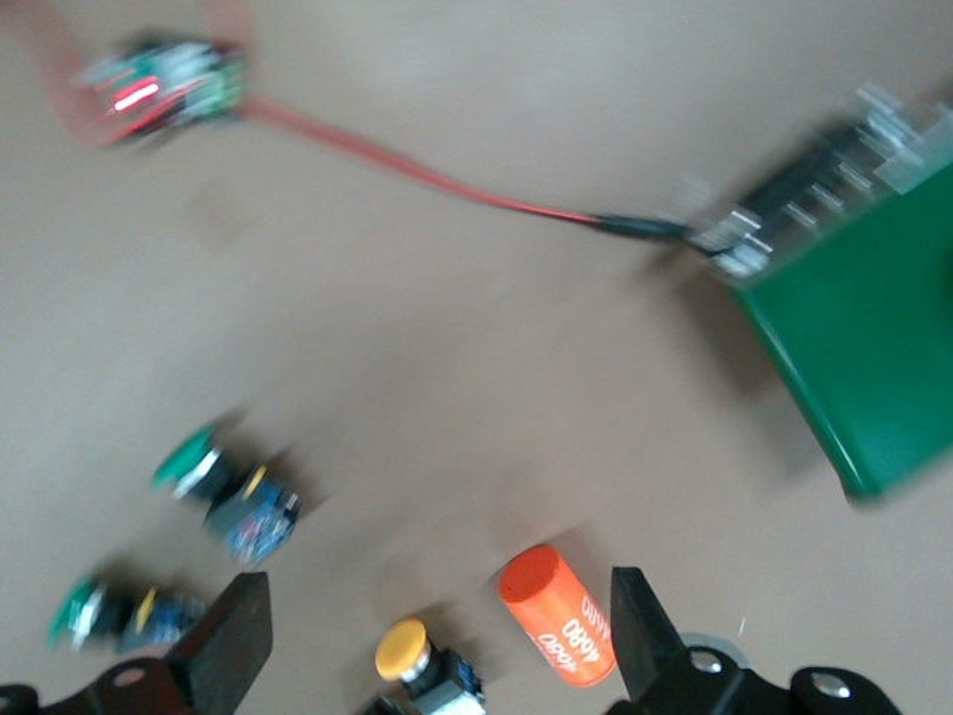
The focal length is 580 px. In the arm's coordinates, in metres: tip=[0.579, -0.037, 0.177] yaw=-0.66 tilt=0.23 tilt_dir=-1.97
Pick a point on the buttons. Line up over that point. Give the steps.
Buttons: pixel (227, 499)
Where the gripper would land: (444, 375)
Error right in the picture ≈ -0.125 m
Error up in the picture ≈ -0.059 m
Picture right, in the arm's axes = (cos(yaw), sin(yaw)) = (cos(-0.66), sin(-0.66)) = (0.790, -0.613)
Picture up, in the arm's axes = (-sin(yaw), cos(yaw)) = (0.613, 0.790)
Move = error right × picture right + error up × picture up = -0.125 × (0.790, -0.613) + (-0.059) × (0.613, 0.790) = (-0.135, 0.030) m
Target = tip + move = (0.579, -0.037) + (-0.135, 0.030) = (0.444, -0.007) m
Distance to move = √((-0.135)² + 0.030²) = 0.138 m
Lined up to begin with (within 0.02 m)? 0.138 ≥ 0.02, so no
